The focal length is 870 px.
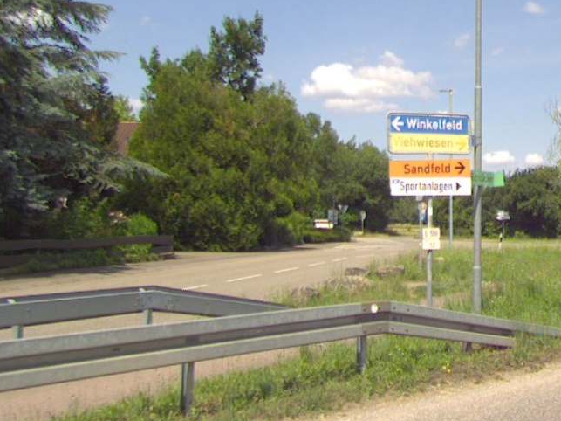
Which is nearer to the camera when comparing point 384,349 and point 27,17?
point 384,349

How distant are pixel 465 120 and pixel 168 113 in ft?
118

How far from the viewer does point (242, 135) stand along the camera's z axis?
149 ft

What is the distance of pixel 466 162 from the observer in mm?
9976

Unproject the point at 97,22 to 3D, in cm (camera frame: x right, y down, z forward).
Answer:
(-684, -697, 3550)

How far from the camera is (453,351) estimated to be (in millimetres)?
8847

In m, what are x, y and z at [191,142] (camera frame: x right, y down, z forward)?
(-4.21, -3.23, 45.00)

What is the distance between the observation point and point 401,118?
1006 cm

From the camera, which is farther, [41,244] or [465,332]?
[41,244]

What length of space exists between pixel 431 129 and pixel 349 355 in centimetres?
287

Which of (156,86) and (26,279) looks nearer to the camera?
(26,279)

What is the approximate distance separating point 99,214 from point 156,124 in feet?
31.9

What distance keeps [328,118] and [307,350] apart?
201 ft

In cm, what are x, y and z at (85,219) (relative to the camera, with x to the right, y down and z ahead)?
(-671, 33, 3266)

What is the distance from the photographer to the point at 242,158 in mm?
45436

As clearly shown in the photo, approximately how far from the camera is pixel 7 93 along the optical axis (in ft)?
78.6

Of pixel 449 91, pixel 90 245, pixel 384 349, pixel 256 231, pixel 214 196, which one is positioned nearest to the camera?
pixel 384 349

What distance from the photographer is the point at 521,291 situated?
1364 cm

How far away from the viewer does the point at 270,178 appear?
45.7m

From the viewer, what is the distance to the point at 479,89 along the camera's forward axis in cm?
1205

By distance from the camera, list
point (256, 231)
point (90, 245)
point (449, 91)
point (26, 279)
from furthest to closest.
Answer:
point (256, 231), point (449, 91), point (90, 245), point (26, 279)

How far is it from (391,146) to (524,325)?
256 cm

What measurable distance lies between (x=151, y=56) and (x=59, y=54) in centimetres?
3070
